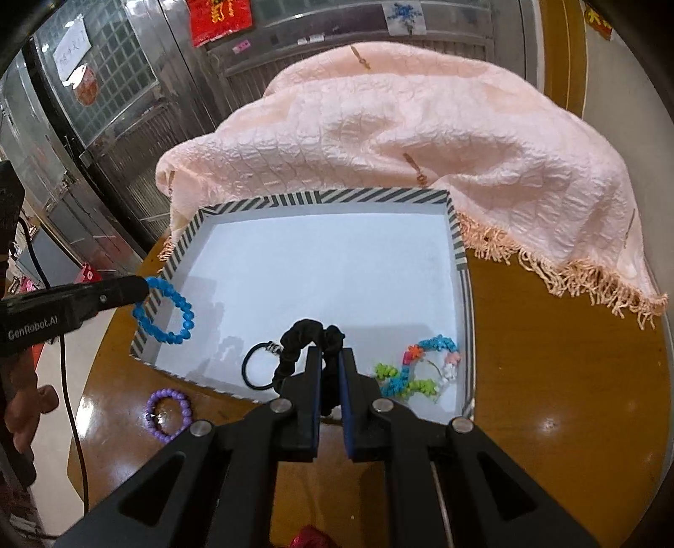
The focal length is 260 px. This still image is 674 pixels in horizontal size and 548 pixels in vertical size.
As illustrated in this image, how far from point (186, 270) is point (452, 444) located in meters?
0.346

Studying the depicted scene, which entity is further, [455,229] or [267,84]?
[267,84]

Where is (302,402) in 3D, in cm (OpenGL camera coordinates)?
(-0.8, -3.9, -8.2)

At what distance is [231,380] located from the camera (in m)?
0.221

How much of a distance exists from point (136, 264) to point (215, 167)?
142.2 cm

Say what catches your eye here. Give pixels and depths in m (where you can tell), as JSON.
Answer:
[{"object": "colourful bead bracelet", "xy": [414, 369]}, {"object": "black scrunchie", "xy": [310, 344]}, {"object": "brown counter", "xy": [547, 358]}, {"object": "striped tray", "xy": [320, 197], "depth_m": 0.287}, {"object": "thin black hair tie", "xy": [256, 371]}, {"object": "blue bead bracelet", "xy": [167, 311]}]

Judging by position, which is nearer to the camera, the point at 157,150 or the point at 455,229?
the point at 455,229

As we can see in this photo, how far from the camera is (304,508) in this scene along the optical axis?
0.146 metres

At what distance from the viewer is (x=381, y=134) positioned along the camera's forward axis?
27.6cm

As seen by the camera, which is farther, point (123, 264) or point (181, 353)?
point (123, 264)

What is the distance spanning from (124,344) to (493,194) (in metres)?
0.515

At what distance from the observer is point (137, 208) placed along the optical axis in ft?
3.194

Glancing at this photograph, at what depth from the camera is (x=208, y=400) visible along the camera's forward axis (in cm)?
21.6

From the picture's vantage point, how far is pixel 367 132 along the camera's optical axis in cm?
27.6

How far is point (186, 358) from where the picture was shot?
0.800 feet

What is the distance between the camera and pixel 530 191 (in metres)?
0.186

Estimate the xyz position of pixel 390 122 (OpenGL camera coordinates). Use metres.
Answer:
(0.081, 0.207, -0.269)

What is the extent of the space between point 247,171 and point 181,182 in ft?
0.374
